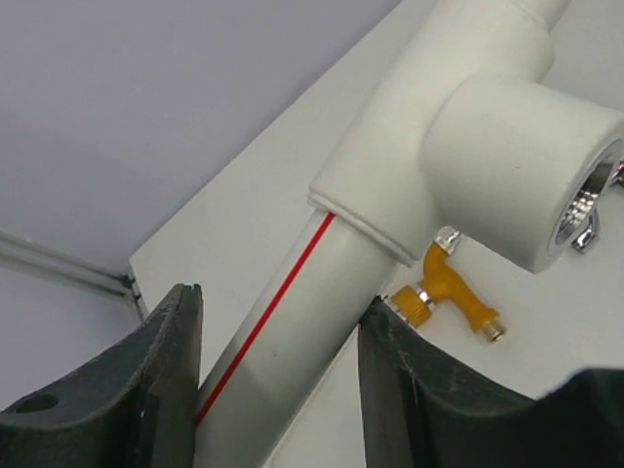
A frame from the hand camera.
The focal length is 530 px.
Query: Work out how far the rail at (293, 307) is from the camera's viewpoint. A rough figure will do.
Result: roughly 5 inches
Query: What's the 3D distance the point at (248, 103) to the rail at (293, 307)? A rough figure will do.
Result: roughly 23 inches
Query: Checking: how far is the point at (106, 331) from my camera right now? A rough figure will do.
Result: roughly 28 inches
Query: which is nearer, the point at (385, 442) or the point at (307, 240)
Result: the point at (385, 442)
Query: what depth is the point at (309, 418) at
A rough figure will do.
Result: roughly 21 inches
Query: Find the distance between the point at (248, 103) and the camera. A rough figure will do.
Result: roughly 26 inches
